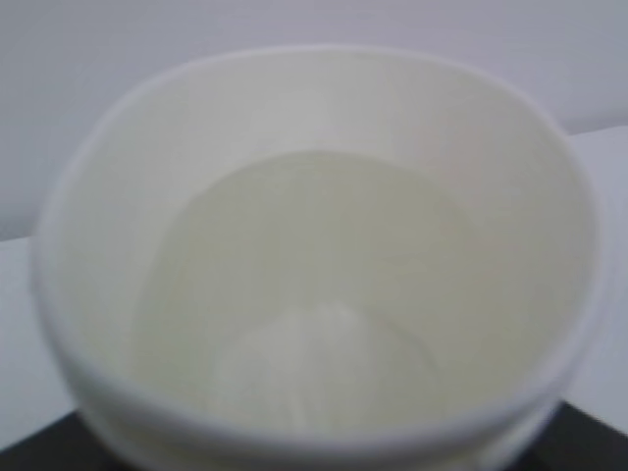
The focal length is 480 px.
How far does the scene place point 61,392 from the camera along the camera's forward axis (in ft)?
0.708

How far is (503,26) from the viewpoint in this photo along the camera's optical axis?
345 mm

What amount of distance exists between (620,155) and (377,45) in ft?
0.722

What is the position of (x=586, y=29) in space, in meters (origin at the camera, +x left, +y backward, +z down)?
(-0.203, -0.362, -0.141)

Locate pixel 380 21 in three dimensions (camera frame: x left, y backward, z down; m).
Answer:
(-0.043, -0.315, -0.129)

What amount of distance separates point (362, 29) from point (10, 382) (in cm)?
27.5

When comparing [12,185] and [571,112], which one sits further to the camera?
[571,112]

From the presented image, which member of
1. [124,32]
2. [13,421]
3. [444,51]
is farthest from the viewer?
[444,51]

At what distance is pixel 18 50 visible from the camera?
255 mm

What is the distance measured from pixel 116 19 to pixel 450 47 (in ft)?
0.715

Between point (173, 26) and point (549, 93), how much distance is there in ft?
0.965

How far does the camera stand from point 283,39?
0.300 m

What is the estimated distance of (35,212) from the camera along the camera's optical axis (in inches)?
12.40

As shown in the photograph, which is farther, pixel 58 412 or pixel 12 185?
pixel 12 185

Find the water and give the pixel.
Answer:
[294,295]

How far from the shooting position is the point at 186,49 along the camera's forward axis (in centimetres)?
28.4

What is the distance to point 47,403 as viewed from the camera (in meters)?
0.211

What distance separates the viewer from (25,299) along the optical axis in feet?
0.848
